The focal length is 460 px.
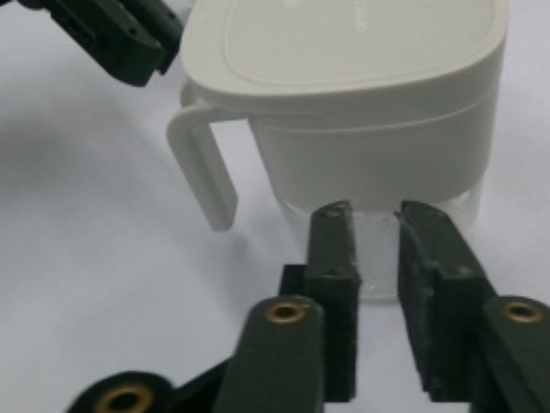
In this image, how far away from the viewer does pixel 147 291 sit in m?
0.227

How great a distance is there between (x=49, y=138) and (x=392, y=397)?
0.270 meters

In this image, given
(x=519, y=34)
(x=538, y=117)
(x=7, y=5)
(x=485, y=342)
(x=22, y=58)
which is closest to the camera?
(x=485, y=342)

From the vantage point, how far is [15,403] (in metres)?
0.210

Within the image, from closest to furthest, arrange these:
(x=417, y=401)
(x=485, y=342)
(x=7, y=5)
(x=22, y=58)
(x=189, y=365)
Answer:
(x=485, y=342) → (x=417, y=401) → (x=189, y=365) → (x=22, y=58) → (x=7, y=5)

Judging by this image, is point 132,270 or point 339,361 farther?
point 132,270

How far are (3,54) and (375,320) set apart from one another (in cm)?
37.8

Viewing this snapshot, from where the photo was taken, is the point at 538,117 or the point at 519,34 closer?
the point at 538,117

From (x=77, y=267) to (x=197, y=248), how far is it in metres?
0.064

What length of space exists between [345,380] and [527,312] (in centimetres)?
3.2

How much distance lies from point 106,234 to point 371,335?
15.2cm

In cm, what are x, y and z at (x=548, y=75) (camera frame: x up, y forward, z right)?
(7.5, 24.3, 15.5)

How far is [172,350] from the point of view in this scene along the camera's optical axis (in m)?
0.204

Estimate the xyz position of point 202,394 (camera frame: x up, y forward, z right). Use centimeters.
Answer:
(-2.7, 6.6, -1.0)

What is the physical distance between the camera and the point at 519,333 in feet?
0.201

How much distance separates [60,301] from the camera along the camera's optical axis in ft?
0.779

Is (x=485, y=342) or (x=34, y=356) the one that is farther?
(x=34, y=356)

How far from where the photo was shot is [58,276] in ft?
0.813

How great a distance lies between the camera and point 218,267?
0.223 metres

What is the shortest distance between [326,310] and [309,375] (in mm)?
20

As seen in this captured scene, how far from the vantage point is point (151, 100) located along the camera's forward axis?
320mm

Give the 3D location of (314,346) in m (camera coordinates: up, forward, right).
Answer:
(-0.020, 0.064, 0.006)

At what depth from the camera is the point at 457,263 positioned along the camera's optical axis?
7.7cm
